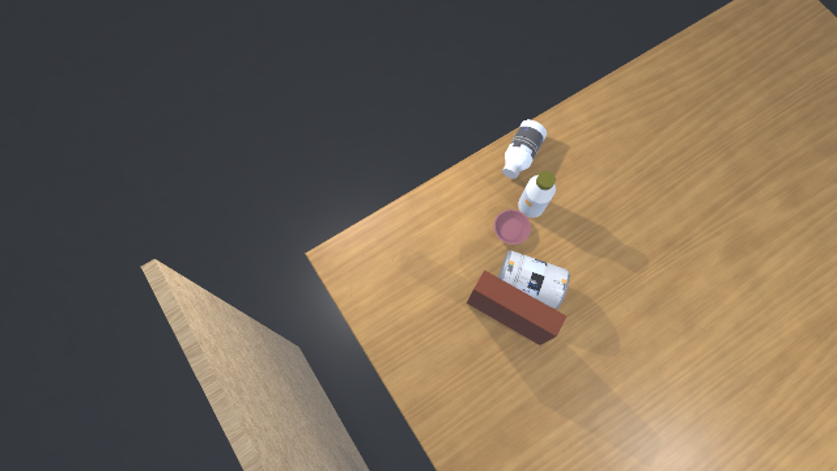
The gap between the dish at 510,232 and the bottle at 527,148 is 6.1 centimetres.
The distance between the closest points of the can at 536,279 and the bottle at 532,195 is 8.8 centimetres.
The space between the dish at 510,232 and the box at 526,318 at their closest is 9.2 centimetres.
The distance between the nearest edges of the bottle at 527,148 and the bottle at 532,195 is 3.0 centimetres.
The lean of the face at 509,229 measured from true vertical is 89°.
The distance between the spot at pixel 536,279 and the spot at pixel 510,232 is 12.9 centimetres.
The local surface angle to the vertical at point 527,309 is 89°.
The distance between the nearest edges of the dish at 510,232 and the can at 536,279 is 2.4 centimetres.
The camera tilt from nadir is 18°.
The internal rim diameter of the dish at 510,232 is 6.2 centimetres.
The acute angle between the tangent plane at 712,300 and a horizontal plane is 0°.
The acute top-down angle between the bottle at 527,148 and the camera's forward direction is 26°.
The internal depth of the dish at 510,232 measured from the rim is 1.2 centimetres.
